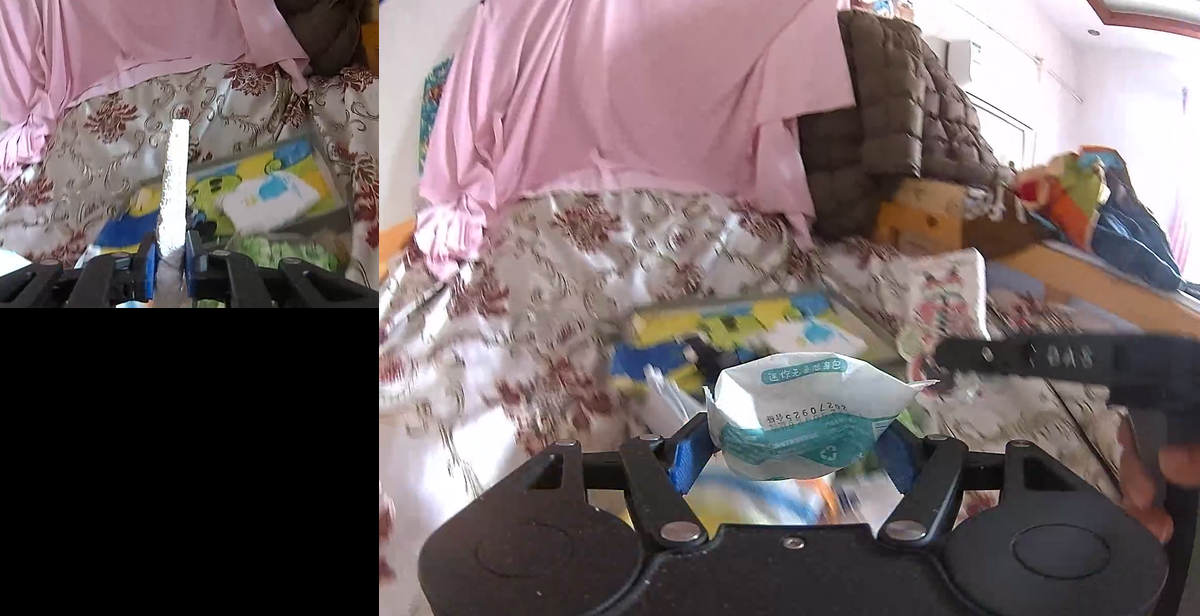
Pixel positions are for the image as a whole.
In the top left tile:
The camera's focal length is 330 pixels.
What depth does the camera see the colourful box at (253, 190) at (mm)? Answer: Looks like 462 millimetres.
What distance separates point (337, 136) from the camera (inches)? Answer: Depth: 21 inches.
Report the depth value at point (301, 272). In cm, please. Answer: Close to 8 centimetres.
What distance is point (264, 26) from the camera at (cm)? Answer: About 78 centimetres.
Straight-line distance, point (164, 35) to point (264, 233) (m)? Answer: Just about 0.90 metres.
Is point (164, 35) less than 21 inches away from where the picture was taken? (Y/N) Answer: N
